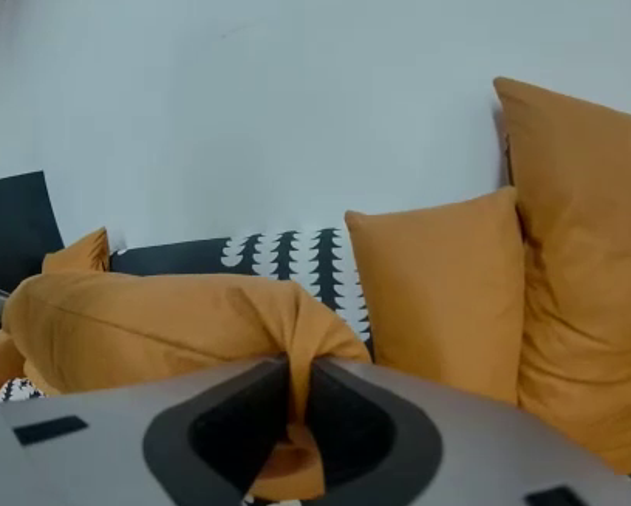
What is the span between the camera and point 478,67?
242 mm

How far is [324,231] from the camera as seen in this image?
1.150ft

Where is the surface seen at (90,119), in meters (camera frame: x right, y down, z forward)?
(-0.617, -0.365, 0.422)

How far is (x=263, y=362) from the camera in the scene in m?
0.10

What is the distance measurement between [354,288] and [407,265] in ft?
0.34

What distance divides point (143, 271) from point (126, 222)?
17.4cm

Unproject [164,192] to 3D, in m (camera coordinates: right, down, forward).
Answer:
(-0.323, -0.128, 0.434)

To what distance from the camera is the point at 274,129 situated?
0.34 metres

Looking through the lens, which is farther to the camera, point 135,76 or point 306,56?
point 135,76

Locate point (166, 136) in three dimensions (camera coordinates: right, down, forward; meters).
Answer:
(-0.301, -0.236, 0.389)

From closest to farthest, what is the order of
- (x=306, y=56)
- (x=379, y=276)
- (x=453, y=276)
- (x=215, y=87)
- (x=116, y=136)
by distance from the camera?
(x=453, y=276) < (x=379, y=276) < (x=306, y=56) < (x=215, y=87) < (x=116, y=136)

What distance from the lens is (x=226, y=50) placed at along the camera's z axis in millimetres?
305

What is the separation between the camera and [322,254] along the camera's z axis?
33.0cm

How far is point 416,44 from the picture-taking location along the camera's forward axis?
0.825 ft

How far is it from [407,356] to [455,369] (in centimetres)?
4.5

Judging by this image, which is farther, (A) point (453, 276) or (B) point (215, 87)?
(B) point (215, 87)

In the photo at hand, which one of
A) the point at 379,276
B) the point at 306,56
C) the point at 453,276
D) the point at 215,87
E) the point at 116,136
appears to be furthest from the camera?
the point at 116,136

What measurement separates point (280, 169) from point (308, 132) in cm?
7.4

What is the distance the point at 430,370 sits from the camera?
0.20 metres

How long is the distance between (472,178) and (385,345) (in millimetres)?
260

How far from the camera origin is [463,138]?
283 mm

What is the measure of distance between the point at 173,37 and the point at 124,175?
339 millimetres
